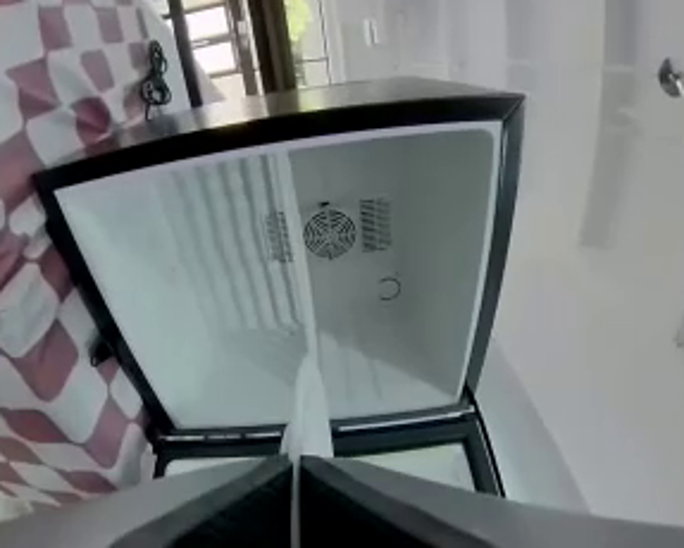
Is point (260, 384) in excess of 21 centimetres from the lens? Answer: yes
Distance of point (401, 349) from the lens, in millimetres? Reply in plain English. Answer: The distance between the lens and point (401, 349) is 559 millimetres.
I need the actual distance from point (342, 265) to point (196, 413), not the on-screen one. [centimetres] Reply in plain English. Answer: The estimated distance from point (196, 413) to point (342, 265) is 31.9 centimetres.
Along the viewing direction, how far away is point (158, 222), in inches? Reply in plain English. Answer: Point (158, 222) sits 18.7 inches from the camera.
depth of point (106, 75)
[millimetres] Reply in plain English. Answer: The estimated depth of point (106, 75) from the camera is 429 millimetres.
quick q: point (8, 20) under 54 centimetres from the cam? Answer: yes
